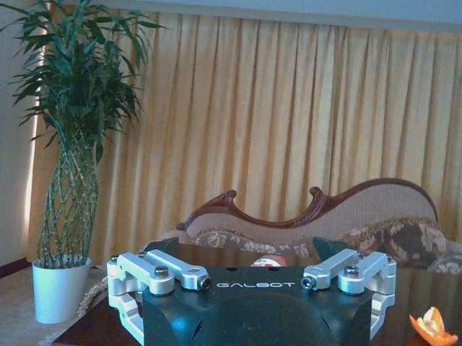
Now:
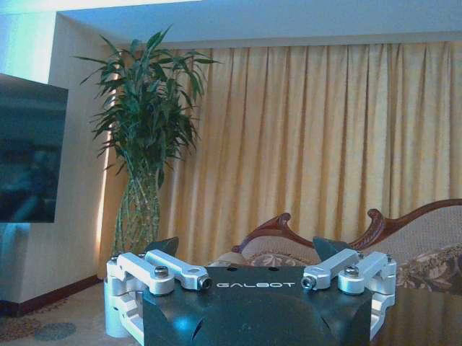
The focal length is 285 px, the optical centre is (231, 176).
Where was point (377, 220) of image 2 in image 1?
[318, 197]
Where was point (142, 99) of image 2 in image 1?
[75, 61]
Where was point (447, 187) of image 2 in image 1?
[379, 166]
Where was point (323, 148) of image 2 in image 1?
[270, 126]
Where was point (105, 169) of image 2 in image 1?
[31, 139]
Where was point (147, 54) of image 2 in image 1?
[80, 9]
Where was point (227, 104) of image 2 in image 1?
[174, 76]
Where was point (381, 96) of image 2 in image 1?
[327, 78]
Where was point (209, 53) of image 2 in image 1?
[155, 17]
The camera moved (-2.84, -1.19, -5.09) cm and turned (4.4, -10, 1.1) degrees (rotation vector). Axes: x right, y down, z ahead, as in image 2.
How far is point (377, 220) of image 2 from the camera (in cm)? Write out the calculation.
Match in image 1: (318, 197)
Lens distortion: small
Without the rotation = (318, 197) rotated by (-4.4, 10, -1.1) degrees = (378, 219)
Disparity in x = 378 - 377 = 1 px, too small to triangulate
Estimated depth ≈ 180.8 cm
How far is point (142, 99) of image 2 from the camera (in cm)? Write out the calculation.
Match in image 1: (75, 61)
Lens distortion: small
Without the rotation = (75, 61) rotated by (-4.4, 10, -1.1) degrees = (136, 95)
Disparity in x = 136 - 142 = -6 px, too small to triangulate
Estimated depth ≈ 191.6 cm
